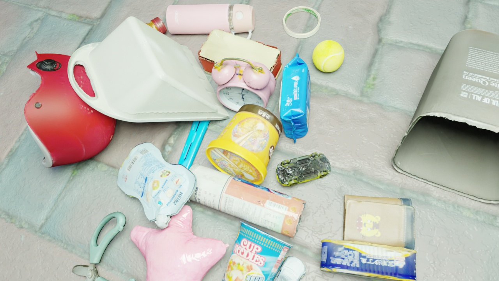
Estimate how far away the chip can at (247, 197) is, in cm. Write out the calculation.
Opposite edges: (189, 170), (303, 209)
Actual span across the view: about 21.5 cm
Span in pixels = sqrt((303 - 189)^2 + (209 - 170)^2) = 120 px
Focal length: about 360 px
Distance = focal length * actual span / span in pixels = 360 * 21.5 / 120 = 64.5 cm
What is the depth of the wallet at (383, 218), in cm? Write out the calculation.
Opposite edges: (343, 221), (414, 221)
Actual span across the view: about 12.2 cm
Span in pixels = 414 - 343 = 71 px
Distance = focal length * actual span / span in pixels = 360 * 12.2 / 71 = 61.9 cm
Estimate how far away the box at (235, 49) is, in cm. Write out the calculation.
Opposite edges: (198, 53), (281, 60)
Actual span across the view: about 17.9 cm
Span in pixels = sqrt((281 - 198)^2 + (60 - 53)^2) = 83 px
Distance = focal length * actual span / span in pixels = 360 * 17.9 / 83 = 77.6 cm
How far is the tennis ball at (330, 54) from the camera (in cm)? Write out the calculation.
Opposite edges: (328, 39), (328, 72)
Actual span across the view: about 6.9 cm
Span in pixels = 72 - 39 = 33 px
Distance = focal length * actual span / span in pixels = 360 * 6.9 / 33 = 75.3 cm
